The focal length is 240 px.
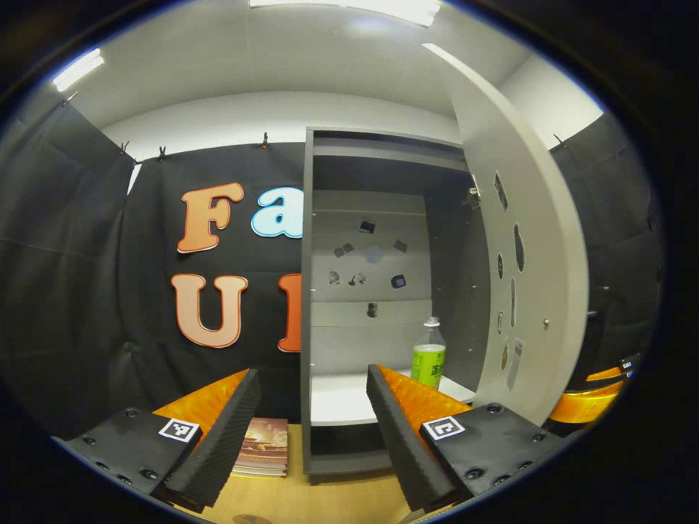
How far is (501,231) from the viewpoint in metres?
0.362

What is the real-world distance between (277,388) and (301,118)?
1631 millimetres

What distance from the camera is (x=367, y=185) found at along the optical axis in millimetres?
648

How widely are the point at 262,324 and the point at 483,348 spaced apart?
0.656 meters

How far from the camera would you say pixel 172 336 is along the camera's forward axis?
0.650 m

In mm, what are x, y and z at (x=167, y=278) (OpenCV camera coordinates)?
(-676, 69, 678)

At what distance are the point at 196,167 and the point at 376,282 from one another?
0.904 m

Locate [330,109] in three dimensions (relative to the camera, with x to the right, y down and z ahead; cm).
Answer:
(-8.1, -117.8, 126.4)

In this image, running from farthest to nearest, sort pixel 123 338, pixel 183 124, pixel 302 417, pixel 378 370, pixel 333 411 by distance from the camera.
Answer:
pixel 183 124
pixel 123 338
pixel 333 411
pixel 302 417
pixel 378 370

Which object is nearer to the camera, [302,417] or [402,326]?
[302,417]

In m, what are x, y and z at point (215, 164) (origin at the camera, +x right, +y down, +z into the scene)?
(-0.553, -0.481, 0.790)

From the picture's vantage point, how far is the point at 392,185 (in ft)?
2.083

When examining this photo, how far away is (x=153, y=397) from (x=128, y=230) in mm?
787

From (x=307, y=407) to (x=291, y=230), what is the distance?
650 mm

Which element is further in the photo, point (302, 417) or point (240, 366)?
point (240, 366)

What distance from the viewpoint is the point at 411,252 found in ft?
2.262

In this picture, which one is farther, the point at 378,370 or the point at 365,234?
the point at 365,234

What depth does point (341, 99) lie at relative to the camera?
4.297 ft

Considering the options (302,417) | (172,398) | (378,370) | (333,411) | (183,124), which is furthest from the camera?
(183,124)

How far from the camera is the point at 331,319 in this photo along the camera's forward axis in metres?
0.599

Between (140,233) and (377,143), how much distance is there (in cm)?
90.6

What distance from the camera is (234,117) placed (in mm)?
1056

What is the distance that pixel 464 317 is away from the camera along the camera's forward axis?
0.496 meters
